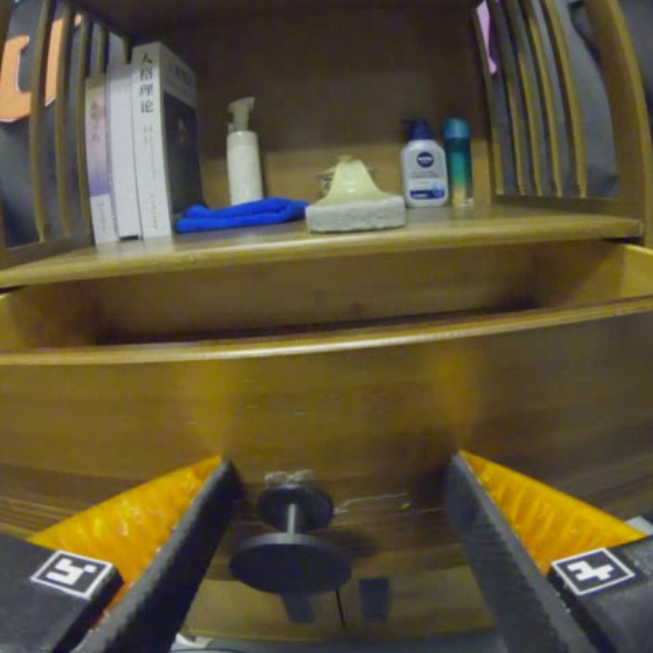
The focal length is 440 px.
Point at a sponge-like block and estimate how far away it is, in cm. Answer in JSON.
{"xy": [349, 216], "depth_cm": 30.8}
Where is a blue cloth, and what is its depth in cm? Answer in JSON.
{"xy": [277, 210], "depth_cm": 47.6}
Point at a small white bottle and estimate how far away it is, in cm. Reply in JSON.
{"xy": [422, 155], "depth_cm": 56.4}
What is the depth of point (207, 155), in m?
0.593
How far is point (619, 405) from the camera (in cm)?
14.6
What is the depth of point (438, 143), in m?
0.594
